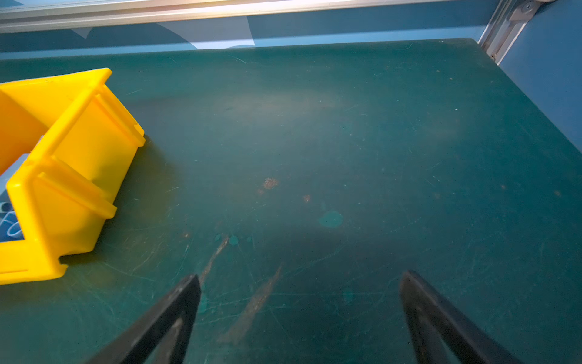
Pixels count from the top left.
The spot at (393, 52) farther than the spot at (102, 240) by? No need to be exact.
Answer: 0.16 metres
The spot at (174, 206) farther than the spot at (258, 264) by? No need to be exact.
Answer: 0.04 metres
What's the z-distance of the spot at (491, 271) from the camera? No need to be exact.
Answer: 0.15 metres
